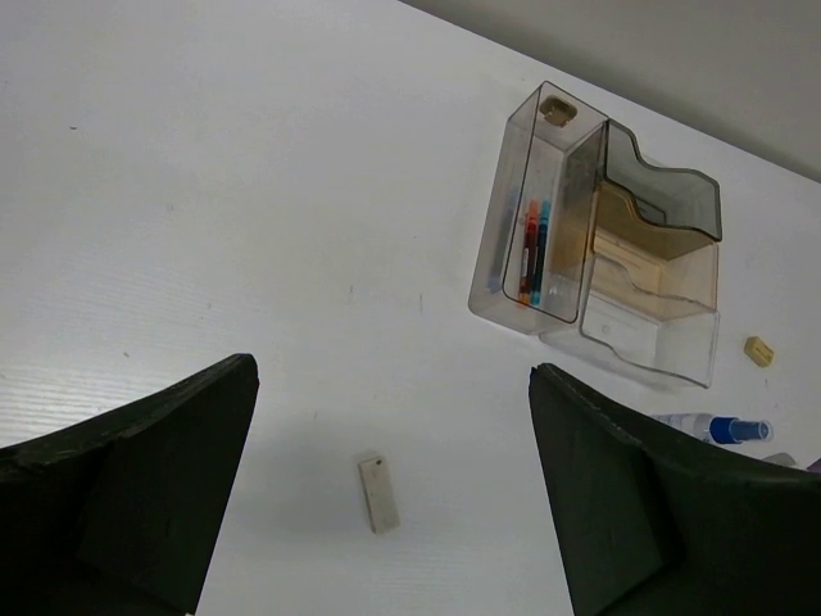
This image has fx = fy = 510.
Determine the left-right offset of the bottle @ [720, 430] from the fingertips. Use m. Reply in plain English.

0.264 m right to line up with the bottle @ [720, 430].

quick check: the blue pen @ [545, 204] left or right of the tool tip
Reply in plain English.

Right for the blue pen @ [545, 204].

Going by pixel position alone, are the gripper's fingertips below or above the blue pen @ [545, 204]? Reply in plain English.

In the camera image, the gripper's fingertips are below the blue pen @ [545, 204].

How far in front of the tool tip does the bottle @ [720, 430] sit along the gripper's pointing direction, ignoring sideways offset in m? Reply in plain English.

Around 0.109 m to go.

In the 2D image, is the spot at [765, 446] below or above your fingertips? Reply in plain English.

In the 2D image, the spot at [765, 446] is below the fingertips.

